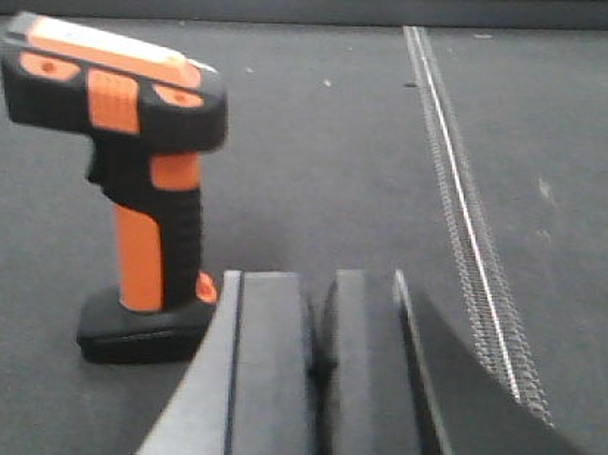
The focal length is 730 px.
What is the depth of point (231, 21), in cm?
97.1
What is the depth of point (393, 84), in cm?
77.4
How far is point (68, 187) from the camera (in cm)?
56.9
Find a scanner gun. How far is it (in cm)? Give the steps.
Location: (133, 189)
Opposite edges: (105, 31), (154, 338)
Apparent size = sqrt((154 - 105)^2 + (338 - 31)^2) = 311 px
Physical size ≈ 16.3 cm
Distance from the camera = focal length * physical size / apparent size = 730 * 16.3 / 311 = 38.3 cm
